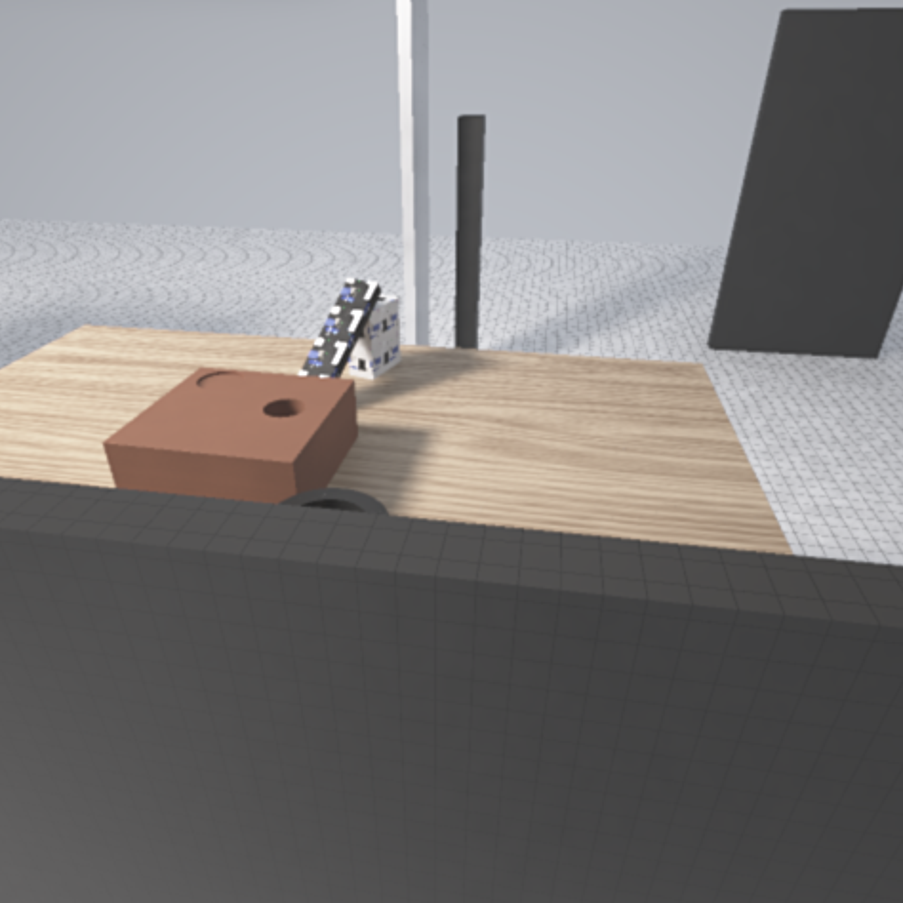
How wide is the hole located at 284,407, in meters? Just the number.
0.046
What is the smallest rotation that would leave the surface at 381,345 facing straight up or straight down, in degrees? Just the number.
90
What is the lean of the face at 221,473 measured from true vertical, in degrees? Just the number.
0
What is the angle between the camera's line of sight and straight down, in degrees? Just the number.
60
